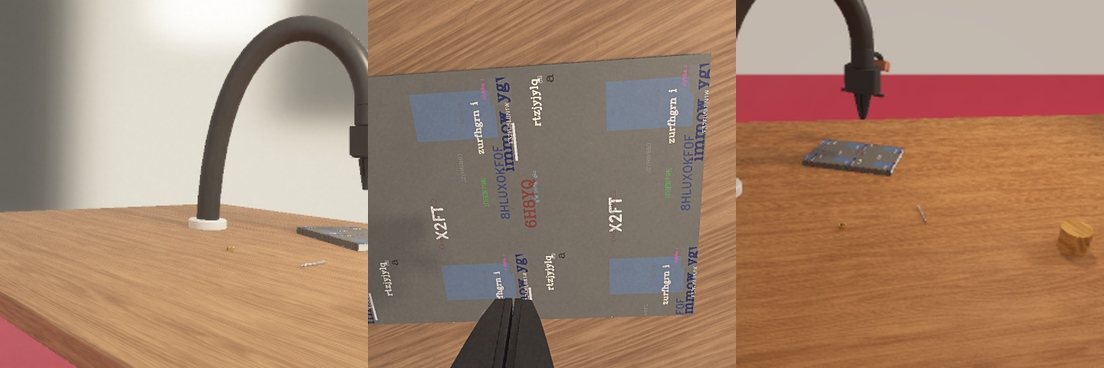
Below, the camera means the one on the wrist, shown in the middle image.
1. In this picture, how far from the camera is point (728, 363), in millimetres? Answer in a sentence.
The distance from the camera to point (728, 363) is 266 mm.
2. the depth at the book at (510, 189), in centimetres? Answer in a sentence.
From the viewpoint of this photo, the book at (510, 189) is 21.2 cm away.
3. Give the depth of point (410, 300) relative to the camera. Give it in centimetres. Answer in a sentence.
Along the camera's viewing axis, point (410, 300) is 24.0 cm out.
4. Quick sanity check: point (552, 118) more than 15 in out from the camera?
nope
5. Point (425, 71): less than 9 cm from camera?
nope
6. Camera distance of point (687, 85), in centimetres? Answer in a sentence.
The range from the camera to point (687, 85) is 19.0 cm.
